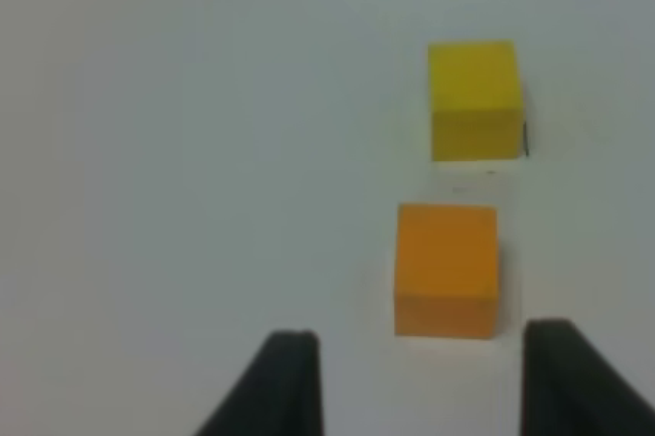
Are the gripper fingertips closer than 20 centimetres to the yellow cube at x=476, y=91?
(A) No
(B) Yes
(A) No
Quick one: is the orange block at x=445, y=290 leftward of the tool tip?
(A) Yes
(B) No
(B) No
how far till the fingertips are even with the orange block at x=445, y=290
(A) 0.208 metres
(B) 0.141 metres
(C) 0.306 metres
(A) 0.208 metres
